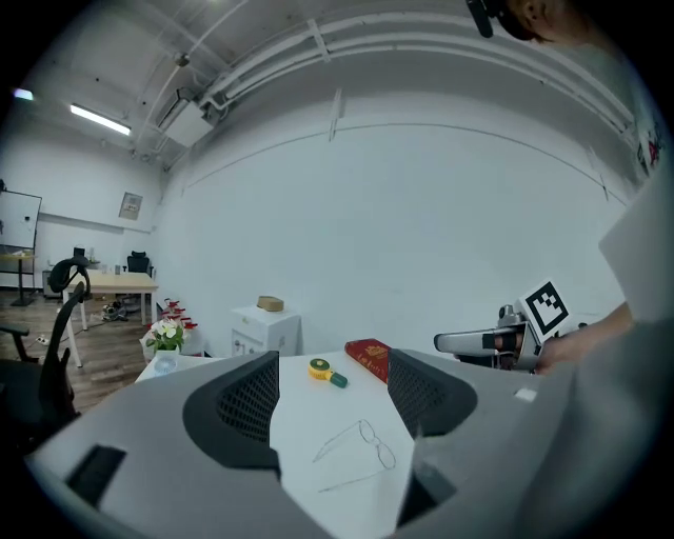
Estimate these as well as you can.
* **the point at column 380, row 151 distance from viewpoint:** 87.3 cm.
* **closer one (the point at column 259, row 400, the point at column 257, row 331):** The point at column 259, row 400.
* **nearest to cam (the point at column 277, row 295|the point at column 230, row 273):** The point at column 277, row 295.
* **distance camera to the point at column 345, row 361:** 60.8 cm.
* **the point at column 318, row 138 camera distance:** 104.7 cm.
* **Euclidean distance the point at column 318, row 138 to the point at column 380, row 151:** 53.9 cm.
